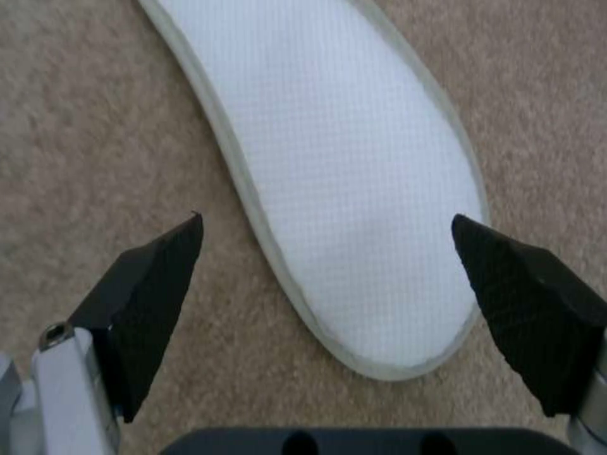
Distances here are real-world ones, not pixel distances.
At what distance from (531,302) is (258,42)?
0.153 meters

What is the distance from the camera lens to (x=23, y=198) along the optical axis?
0.126m

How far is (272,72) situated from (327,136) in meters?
0.040

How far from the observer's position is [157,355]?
0.088 meters

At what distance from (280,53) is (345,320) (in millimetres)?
114

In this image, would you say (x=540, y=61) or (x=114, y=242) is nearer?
(x=114, y=242)

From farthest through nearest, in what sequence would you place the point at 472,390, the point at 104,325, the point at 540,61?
1. the point at 540,61
2. the point at 472,390
3. the point at 104,325

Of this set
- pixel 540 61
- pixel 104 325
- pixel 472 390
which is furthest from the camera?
pixel 540 61

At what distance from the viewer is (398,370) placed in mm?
146

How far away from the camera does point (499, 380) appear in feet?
0.507

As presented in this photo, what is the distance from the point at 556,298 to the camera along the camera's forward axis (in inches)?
2.96

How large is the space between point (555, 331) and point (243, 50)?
6.34 inches

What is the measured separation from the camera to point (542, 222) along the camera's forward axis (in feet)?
0.598

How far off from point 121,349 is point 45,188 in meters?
0.097

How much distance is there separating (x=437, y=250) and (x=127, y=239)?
152 mm

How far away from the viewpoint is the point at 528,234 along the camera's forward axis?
0.178 m

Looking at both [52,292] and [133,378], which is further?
[52,292]

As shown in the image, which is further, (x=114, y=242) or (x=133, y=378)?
(x=114, y=242)

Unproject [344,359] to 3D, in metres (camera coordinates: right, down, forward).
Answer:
(0.020, 0.047, 0.143)

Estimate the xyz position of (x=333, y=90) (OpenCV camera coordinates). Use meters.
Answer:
(0.017, -0.057, 0.169)

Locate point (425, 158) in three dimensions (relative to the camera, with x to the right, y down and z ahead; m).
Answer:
(0.068, -0.028, 0.168)

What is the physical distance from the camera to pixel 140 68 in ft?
0.525

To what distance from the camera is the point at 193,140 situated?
0.160 meters
